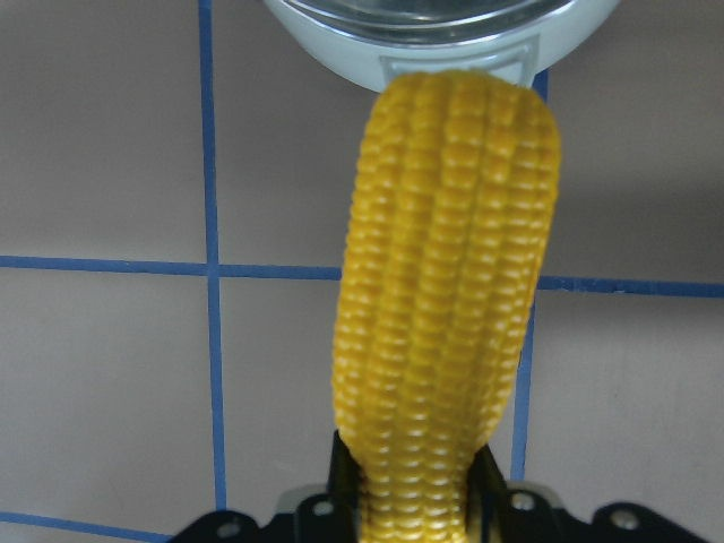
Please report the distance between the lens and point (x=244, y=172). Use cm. About 39.3 centimeters from the camera.
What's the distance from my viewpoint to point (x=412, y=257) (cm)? Maybe 12.2 centimeters.
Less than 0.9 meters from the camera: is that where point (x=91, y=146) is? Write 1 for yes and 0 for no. 1
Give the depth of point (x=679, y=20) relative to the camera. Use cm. It's roughly 33.0 centimeters from the lens.
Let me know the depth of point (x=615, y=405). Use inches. The depth is 14.7 inches.
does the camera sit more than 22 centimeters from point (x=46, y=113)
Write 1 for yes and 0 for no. 1
